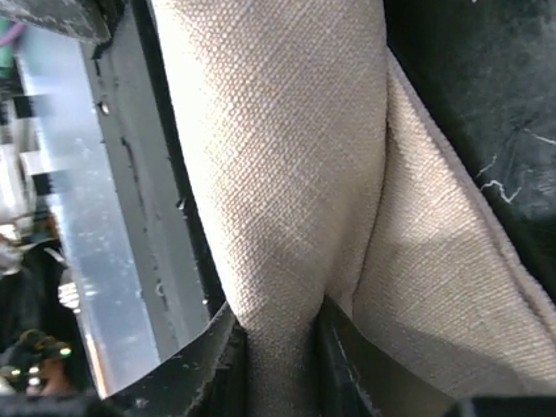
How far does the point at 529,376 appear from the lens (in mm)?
96

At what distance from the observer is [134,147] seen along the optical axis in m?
0.305

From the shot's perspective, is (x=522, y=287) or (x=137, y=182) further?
(x=137, y=182)

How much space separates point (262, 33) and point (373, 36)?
0.023 m

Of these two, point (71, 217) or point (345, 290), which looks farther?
point (71, 217)

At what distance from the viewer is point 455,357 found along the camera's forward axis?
11.1 centimetres

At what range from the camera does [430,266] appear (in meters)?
0.113

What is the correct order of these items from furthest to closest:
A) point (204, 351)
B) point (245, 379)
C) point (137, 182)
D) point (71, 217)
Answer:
point (71, 217) → point (137, 182) → point (245, 379) → point (204, 351)

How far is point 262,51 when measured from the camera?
103mm

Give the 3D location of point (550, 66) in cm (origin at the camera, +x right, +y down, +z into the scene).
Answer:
(4.5, -2.4, 8.5)

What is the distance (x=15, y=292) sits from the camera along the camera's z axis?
3.216ft

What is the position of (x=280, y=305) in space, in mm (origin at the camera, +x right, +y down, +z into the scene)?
(1, 22, 115)

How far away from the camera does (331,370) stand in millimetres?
97

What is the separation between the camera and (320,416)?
12.4cm

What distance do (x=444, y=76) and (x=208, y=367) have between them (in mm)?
73

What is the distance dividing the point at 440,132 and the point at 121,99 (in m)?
0.241

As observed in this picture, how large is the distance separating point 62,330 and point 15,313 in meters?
0.118

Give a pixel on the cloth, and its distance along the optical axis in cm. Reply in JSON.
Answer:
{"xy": [260, 113], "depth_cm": 10.5}
